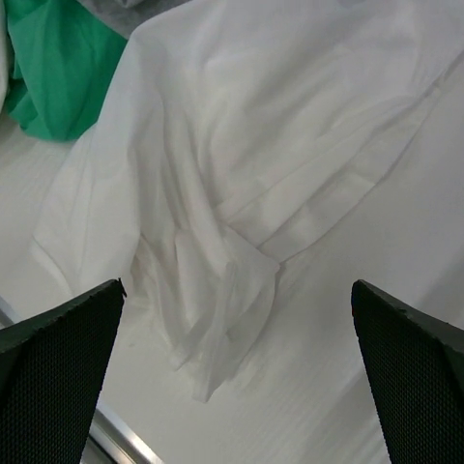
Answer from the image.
**Which direction, right or left, would a camera pan that heads toward the green garment @ x=68, y=53?**
Left.

**With sorted(objs, key=lambda o: -o.x), would the grey garment @ x=122, y=18 appear before or after a detection at the image's centre column?**
After.

